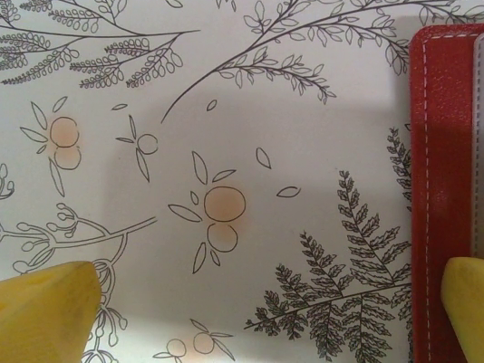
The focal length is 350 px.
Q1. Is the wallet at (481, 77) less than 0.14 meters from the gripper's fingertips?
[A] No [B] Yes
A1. [B]

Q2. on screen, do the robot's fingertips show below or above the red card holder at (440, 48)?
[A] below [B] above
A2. [A]

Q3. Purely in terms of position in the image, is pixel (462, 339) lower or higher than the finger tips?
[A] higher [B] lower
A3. [B]

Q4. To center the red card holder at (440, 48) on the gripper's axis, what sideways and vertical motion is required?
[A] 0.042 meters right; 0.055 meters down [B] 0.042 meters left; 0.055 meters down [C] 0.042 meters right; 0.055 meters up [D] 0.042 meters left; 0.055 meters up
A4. [C]

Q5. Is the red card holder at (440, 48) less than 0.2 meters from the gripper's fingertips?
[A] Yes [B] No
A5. [A]

